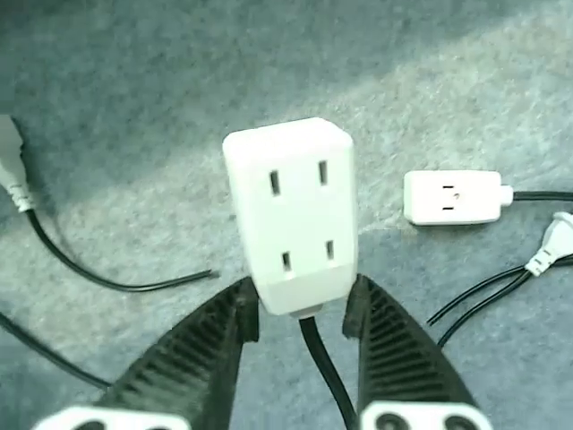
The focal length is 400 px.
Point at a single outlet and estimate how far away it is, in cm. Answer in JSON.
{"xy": [452, 198], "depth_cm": 22.5}
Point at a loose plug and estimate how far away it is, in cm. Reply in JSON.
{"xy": [548, 245], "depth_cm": 24.1}
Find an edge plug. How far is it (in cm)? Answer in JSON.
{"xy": [7, 161], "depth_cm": 22.9}
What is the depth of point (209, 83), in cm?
23.8
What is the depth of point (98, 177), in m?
0.245
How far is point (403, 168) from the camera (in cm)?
23.9
